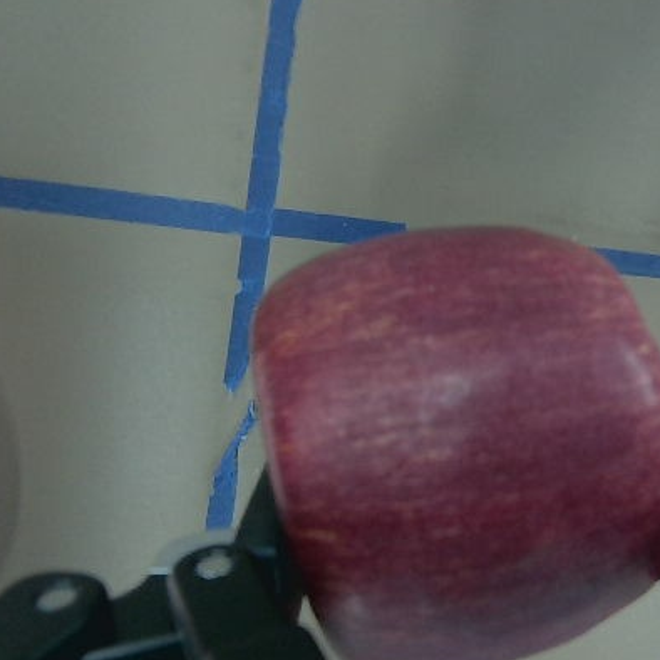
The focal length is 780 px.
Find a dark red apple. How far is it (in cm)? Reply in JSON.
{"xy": [478, 456], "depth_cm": 11.5}
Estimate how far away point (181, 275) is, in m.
0.268
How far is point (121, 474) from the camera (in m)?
0.279
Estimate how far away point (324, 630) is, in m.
0.126
